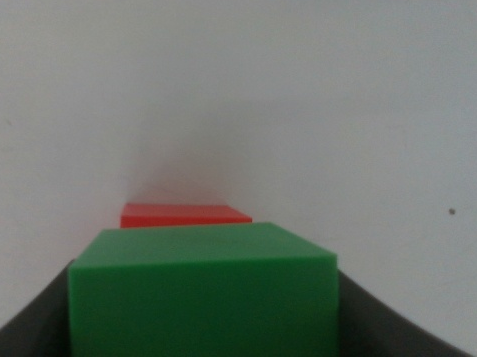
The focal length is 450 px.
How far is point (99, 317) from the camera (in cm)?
9.5
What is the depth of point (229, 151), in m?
0.219
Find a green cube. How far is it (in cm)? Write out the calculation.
Position in the image: (219, 290)
Edge pixels: (69, 290), (337, 290)
Size in pixels = 337 - 69 = 268 px
Physical size: about 5.6 cm
Depth = focal length * physical size / size in pixels = 450 * 5.6 / 268 = 9.4 cm
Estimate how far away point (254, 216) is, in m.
0.220
